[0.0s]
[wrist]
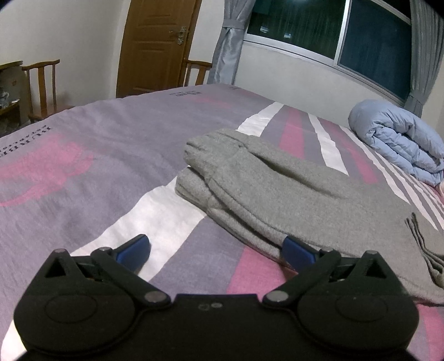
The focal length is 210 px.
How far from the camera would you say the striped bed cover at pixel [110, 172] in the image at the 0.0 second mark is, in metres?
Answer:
roughly 0.198 meters
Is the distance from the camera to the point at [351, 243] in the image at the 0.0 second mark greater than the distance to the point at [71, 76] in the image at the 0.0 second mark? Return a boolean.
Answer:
false
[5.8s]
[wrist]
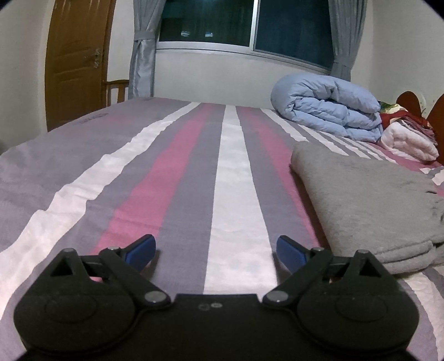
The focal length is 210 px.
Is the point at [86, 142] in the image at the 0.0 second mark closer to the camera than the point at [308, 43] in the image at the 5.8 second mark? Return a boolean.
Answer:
true
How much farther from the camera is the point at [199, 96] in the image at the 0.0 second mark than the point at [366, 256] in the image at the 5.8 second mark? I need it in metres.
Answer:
0.557 meters
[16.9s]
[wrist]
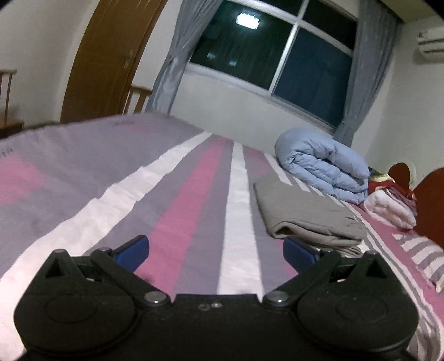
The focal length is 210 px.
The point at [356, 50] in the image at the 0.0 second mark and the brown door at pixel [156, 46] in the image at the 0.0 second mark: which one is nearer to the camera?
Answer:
the point at [356, 50] in the image at the 0.0 second mark
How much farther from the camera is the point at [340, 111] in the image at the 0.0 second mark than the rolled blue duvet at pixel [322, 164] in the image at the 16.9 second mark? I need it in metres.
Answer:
0.425 meters
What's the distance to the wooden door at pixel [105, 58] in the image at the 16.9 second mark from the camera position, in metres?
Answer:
roughly 1.433 meters
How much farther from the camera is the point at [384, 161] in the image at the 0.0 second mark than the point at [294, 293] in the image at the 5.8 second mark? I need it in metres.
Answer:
0.509 meters
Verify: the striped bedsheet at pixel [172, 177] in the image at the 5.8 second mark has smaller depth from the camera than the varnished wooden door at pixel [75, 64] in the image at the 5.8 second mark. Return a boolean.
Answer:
true
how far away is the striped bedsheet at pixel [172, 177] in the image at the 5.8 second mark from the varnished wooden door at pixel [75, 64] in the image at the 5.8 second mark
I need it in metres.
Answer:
roughly 1.905 meters
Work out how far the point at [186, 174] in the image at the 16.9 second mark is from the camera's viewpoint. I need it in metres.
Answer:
roughly 0.499 meters
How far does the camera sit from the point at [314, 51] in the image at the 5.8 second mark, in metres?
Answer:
roughly 1.377 meters
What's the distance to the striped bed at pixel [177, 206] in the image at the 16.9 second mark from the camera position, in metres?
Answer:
roughly 0.354 meters
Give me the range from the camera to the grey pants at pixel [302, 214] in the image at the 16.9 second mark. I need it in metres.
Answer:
roughly 0.399 meters
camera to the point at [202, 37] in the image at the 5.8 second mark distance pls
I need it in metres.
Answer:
roughly 1.356 meters
